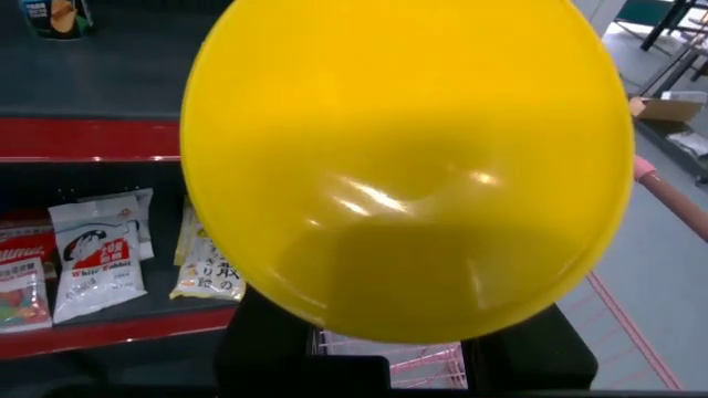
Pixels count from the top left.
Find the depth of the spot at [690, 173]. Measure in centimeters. 212.3 cm
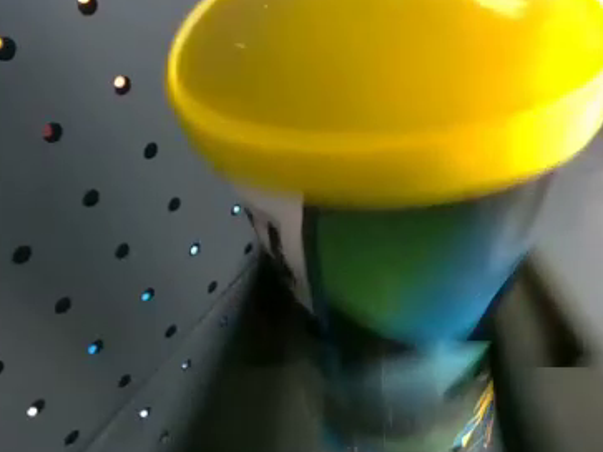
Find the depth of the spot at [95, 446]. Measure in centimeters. 19.8 cm
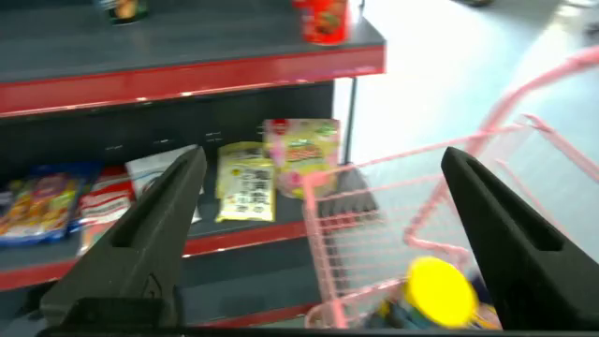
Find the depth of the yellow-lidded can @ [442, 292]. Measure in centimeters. 31.3 cm
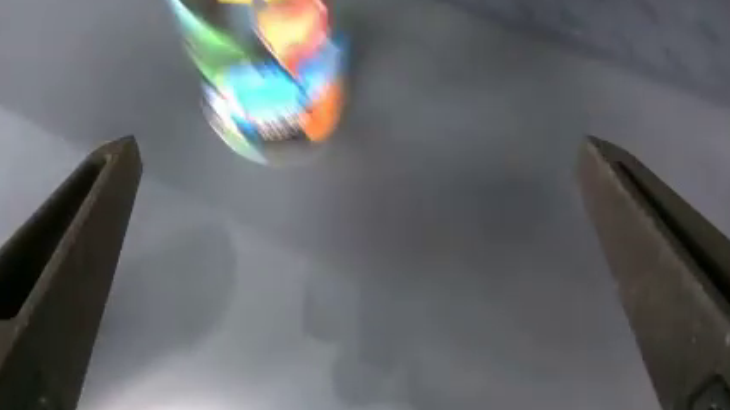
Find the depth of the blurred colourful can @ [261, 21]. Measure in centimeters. 15.2 cm
